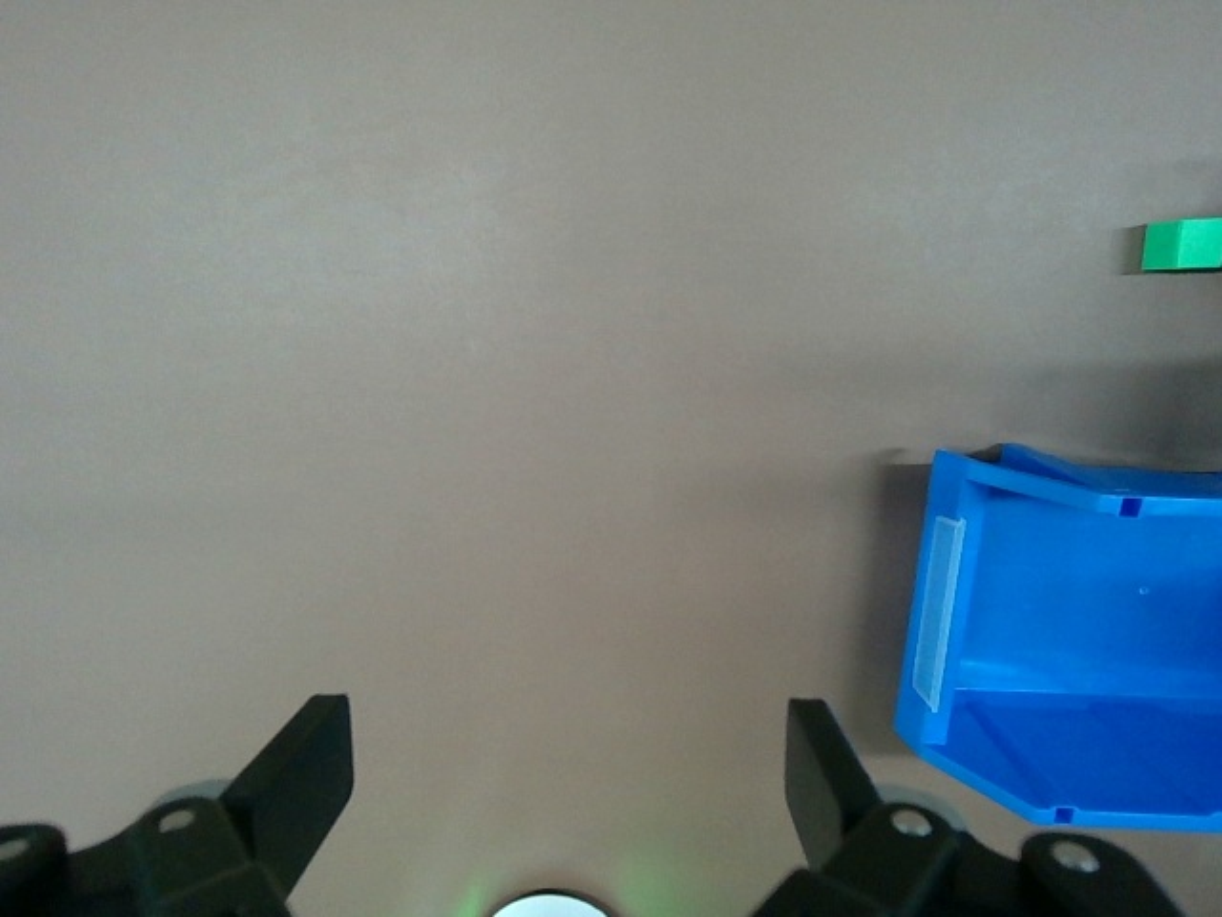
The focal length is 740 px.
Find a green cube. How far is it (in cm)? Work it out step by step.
Position in the image: (1180, 243)
Opposite edges: (1180, 220), (1180, 272)
Size in the image = 272 - 220 = 52 px
Physical size ≈ 3.6 cm
Distance = focal length · physical size / size in the image = 740 · 3.6 / 52 = 51.2 cm
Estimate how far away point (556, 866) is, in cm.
68.8
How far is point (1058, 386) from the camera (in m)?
0.578
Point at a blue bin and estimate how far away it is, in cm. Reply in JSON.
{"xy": [953, 629], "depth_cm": 55.0}
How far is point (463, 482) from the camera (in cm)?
60.9
